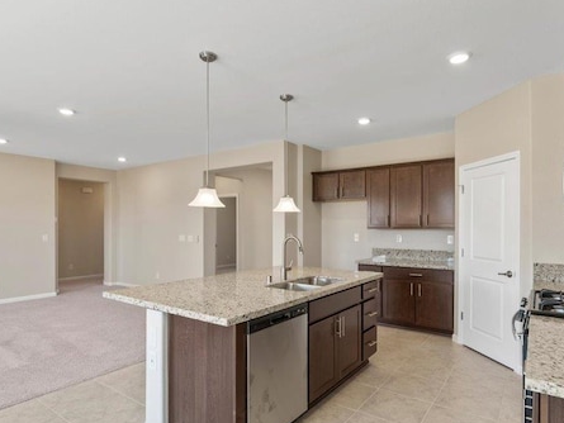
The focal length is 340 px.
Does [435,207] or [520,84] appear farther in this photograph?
[435,207]

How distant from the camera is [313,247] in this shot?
5.50 meters

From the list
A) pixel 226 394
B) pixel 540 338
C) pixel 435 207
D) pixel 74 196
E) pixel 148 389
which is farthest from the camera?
pixel 74 196

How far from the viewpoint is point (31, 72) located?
2947mm

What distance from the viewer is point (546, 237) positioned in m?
2.89

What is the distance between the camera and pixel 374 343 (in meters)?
3.30

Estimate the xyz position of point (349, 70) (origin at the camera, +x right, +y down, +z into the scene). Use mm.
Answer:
(569, -1183, 2860)

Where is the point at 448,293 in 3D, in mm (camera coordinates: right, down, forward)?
(2043, 1011, 4053)

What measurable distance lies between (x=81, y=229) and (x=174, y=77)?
7.52m

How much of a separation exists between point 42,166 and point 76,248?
2.97 meters

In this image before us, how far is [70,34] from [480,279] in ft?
14.0

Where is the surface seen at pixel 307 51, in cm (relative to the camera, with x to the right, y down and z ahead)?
(19, -119, 255)

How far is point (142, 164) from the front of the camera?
721 centimetres

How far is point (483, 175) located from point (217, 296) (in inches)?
120

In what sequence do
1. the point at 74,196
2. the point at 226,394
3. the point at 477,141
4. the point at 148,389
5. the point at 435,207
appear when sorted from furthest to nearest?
the point at 74,196, the point at 435,207, the point at 477,141, the point at 148,389, the point at 226,394

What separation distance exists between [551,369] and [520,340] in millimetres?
1556

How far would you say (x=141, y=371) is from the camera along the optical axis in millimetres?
3218

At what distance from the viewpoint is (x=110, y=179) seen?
790 centimetres

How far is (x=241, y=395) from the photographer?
1836mm

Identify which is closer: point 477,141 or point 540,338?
point 540,338

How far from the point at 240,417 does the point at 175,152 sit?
16.7ft

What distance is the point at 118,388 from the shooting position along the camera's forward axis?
2899 mm
